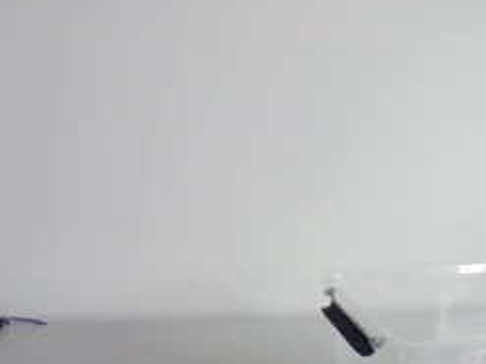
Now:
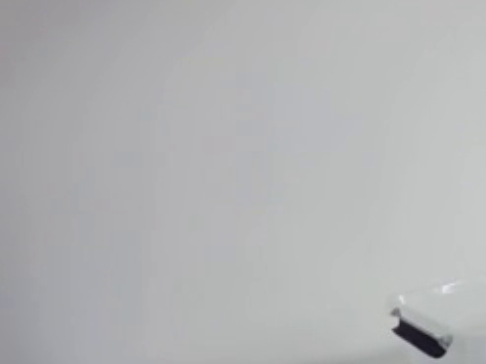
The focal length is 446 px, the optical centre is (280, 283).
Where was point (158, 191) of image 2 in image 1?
[107, 113]
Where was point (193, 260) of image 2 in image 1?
[130, 190]
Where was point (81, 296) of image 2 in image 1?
[10, 210]
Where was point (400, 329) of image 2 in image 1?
[330, 311]
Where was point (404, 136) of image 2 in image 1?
[375, 104]
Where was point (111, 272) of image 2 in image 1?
[44, 190]
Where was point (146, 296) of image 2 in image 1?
[76, 220]
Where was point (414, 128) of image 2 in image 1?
[387, 99]
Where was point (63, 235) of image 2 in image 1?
[2, 144]
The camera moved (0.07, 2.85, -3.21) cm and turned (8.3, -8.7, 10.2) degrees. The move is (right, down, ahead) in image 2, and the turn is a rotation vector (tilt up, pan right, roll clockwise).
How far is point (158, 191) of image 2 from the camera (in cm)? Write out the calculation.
In image 1: (107, 113)
Lens distortion: too large to triangulate
Depth by eye ≈ 75.7 cm
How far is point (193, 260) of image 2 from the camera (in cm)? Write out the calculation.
In image 1: (130, 190)
Lens distortion: too large to triangulate
Depth by eye ≈ 78.1 cm
